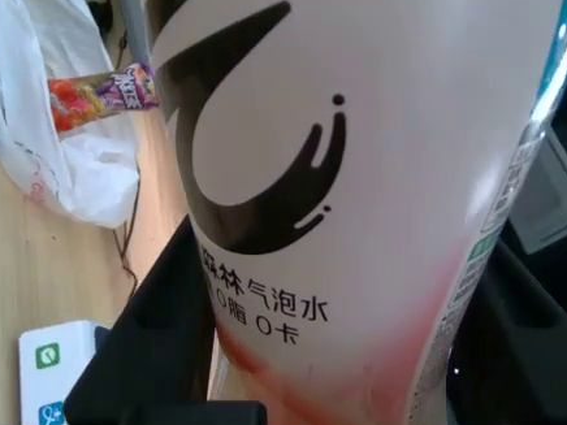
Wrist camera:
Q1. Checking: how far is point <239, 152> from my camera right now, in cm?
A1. Close to 6.1 cm.

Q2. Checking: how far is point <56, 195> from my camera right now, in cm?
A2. Close to 41.5 cm.

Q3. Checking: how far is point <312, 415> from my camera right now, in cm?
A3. Close to 8.4 cm.

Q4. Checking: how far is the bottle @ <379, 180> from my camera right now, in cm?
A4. Close to 5.7 cm.

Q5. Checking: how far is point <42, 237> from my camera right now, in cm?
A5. Close to 45.5 cm.

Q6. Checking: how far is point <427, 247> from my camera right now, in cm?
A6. Close to 6.3 cm.

